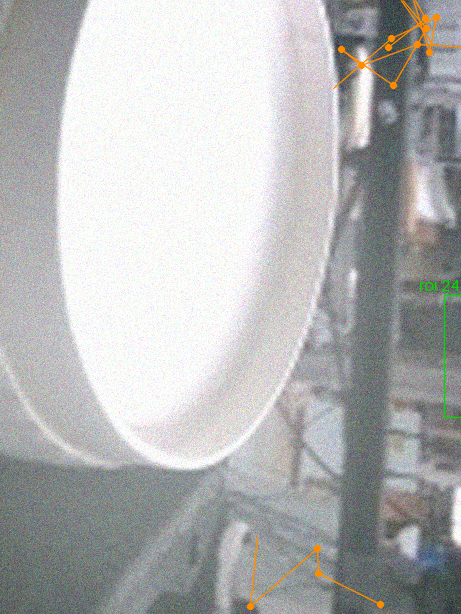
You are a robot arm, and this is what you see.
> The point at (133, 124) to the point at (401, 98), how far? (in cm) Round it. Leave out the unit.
95
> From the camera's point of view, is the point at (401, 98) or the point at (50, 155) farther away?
point at (401, 98)
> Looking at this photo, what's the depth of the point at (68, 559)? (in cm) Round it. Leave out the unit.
9
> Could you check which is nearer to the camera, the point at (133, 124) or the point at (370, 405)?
point at (133, 124)
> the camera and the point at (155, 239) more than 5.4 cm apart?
yes
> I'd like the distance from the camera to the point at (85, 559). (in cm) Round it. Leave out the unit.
9
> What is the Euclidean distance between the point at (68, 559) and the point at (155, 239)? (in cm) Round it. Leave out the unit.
3
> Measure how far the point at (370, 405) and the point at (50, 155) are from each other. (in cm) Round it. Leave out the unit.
92
